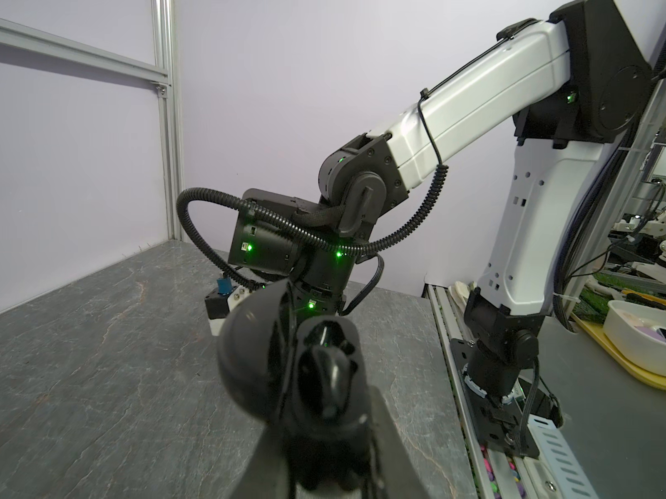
[request] quick check: the spot at x=542, y=443 or the spot at x=626, y=288 closer to cam?
Options: the spot at x=626, y=288 | the spot at x=542, y=443
[reply] the spot at x=542, y=443
[request] Please report the distance between the lens and the spot at x=223, y=129.
Options: 2.56 m | 0.71 m | 1.35 m
[reply] 0.71 m
[request] Work out how far the spot at x=136, y=459 is from the camera's viewpoint.
Options: 0.87 m | 0.28 m | 0.49 m | 0.16 m
[reply] 0.28 m
[request] Estimate the camera's range to the spot at x=521, y=480.
Options: 0.07 m | 0.11 m | 0.19 m | 0.33 m
[reply] 0.33 m
